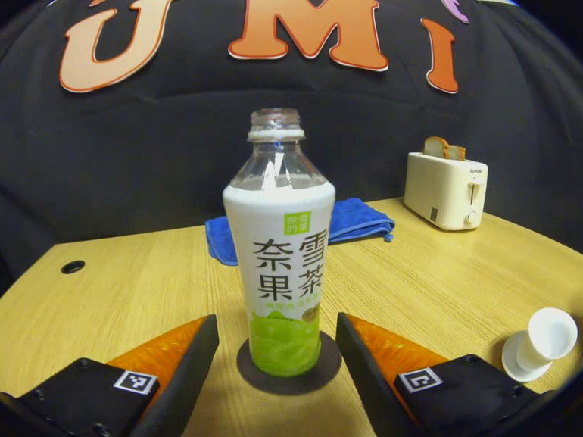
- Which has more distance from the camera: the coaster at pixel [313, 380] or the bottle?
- The coaster
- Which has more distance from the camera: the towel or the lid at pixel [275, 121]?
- The towel
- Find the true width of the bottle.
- ~48 mm
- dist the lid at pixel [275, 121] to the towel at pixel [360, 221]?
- ~384 mm
